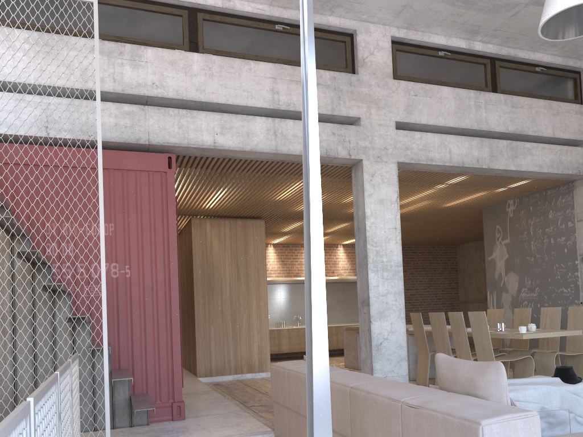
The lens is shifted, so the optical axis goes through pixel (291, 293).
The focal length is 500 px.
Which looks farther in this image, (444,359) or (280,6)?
(280,6)

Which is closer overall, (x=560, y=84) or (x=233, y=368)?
(x=560, y=84)

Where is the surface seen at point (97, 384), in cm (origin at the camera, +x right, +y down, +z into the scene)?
(-208, 98, 536)

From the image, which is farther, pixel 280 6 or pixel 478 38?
pixel 478 38

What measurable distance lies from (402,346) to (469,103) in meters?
3.66

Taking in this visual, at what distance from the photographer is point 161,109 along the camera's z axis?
18.8 ft

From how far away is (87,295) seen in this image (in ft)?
18.0

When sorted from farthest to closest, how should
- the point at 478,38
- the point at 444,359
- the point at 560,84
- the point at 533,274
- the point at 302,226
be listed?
1. the point at 302,226
2. the point at 533,274
3. the point at 560,84
4. the point at 478,38
5. the point at 444,359

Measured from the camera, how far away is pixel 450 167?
7154mm

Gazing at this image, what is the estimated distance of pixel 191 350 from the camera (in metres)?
10.3

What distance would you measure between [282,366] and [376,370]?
7.36 ft

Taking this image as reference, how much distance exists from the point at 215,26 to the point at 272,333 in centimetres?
829

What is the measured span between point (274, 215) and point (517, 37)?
17.0ft

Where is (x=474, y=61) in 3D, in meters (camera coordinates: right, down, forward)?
(2.71, -3.44, 7.39)

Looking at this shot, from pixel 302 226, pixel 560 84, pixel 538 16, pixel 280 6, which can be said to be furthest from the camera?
pixel 302 226

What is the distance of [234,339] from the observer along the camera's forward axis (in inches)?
388

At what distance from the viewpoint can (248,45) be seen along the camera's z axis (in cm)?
623

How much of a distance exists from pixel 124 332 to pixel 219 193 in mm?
3325

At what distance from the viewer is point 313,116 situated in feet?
7.08

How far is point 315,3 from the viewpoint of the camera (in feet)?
20.5

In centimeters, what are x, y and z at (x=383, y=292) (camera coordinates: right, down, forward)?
(121, -2, 658)

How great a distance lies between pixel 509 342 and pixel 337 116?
5.84 m

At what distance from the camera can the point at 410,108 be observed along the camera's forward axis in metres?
6.86
